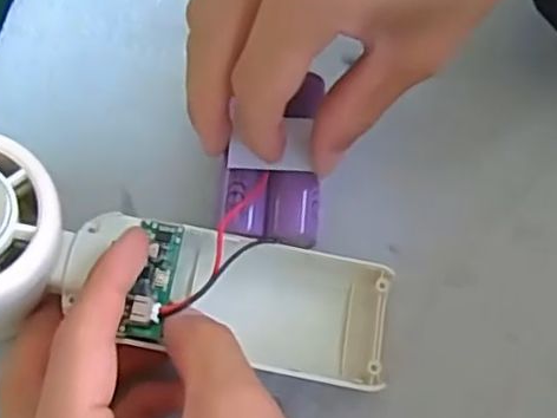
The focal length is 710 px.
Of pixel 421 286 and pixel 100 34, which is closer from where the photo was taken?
pixel 421 286

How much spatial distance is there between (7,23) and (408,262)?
0.187 metres

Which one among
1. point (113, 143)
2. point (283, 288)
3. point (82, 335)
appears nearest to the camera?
point (82, 335)

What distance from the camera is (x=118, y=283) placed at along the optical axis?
0.672 ft

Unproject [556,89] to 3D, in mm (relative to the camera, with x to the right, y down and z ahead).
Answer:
(109, -47, 285)

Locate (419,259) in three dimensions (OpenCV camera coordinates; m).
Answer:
(0.051, 0.018, 0.259)

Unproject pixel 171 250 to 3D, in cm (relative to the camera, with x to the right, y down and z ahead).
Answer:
(-3.5, 1.4, 23.4)

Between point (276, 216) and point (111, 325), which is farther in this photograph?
point (276, 216)

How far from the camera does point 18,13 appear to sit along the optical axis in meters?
0.291

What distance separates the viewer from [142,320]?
8.67 inches

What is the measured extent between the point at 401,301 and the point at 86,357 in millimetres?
115

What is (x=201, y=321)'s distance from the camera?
0.716 ft

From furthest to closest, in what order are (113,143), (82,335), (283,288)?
1. (113,143)
2. (283,288)
3. (82,335)

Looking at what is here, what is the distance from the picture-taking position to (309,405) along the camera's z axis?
0.241 m

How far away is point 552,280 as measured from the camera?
25.5cm

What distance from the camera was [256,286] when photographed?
24.2cm

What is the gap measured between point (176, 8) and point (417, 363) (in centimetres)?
17.2

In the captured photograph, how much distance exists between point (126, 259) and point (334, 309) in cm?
7.4

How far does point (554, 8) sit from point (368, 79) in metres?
0.084

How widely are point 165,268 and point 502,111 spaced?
0.143m

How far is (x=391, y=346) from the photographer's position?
0.249 meters

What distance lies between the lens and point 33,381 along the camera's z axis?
208mm
